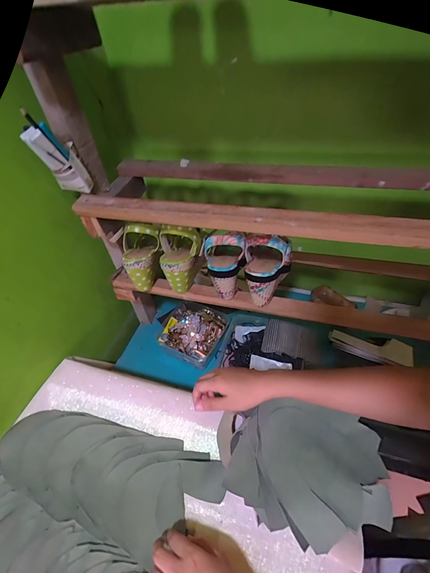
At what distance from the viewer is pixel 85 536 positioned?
419 mm

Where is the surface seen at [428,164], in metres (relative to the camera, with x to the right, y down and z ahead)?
(0.504, -0.288, 0.671)

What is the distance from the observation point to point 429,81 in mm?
506

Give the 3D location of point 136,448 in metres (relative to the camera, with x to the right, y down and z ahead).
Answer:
(-0.139, 0.285, 0.500)

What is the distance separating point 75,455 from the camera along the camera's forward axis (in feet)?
1.638

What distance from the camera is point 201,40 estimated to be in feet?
1.889

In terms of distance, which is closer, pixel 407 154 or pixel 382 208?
pixel 407 154

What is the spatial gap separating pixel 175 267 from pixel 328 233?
0.274 m

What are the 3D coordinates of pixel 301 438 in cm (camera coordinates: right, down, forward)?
(13.7, 24.2, 45.1)

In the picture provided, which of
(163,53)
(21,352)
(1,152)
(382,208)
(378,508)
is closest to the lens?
(378,508)

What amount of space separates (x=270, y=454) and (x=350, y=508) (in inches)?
4.80

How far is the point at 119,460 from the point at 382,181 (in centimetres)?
65.6

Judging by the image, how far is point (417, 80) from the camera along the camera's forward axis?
0.477 meters

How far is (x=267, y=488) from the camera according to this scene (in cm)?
41.2

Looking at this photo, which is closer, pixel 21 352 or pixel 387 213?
pixel 21 352

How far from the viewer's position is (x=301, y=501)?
401 mm

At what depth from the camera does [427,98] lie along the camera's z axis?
0.570 meters

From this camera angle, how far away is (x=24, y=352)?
554 mm

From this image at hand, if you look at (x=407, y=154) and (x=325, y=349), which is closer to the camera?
(x=407, y=154)

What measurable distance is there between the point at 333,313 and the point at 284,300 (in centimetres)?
9.2

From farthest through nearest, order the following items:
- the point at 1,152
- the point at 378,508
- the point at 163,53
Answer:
the point at 163,53, the point at 1,152, the point at 378,508

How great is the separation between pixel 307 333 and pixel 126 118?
730 mm
